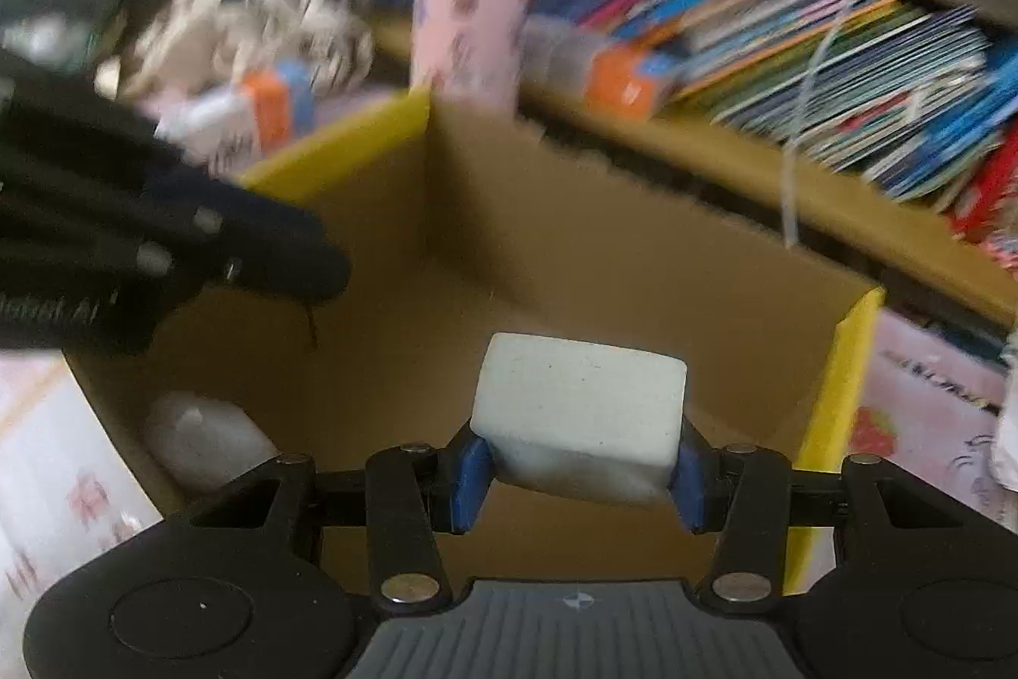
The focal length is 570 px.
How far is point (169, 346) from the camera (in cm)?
19.2
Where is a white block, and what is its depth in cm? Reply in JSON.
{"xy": [575, 418], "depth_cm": 12.1}
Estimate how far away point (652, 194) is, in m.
0.234
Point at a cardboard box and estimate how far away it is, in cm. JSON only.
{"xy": [473, 231], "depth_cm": 30.2}
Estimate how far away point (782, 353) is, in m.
0.244
